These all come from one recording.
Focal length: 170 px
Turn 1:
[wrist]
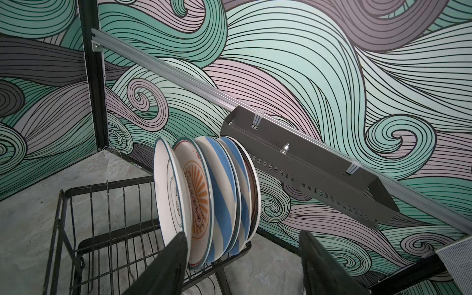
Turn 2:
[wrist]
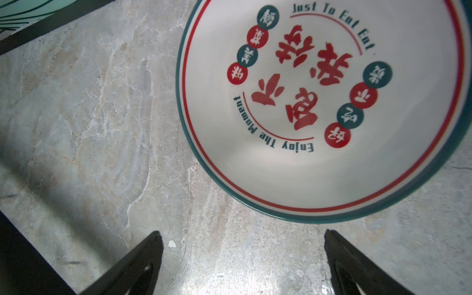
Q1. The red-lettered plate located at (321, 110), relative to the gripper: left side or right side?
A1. Right!

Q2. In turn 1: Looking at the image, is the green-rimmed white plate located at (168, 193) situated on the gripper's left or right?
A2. It's left for the green-rimmed white plate located at (168, 193).

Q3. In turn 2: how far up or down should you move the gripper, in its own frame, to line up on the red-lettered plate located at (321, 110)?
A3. I'd say 5.1 cm up.

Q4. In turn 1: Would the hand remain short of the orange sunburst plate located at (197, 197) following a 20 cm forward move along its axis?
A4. no

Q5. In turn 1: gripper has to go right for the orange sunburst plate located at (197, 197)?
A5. no

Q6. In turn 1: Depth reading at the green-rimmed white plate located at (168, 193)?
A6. I'd estimate 32.2 cm.

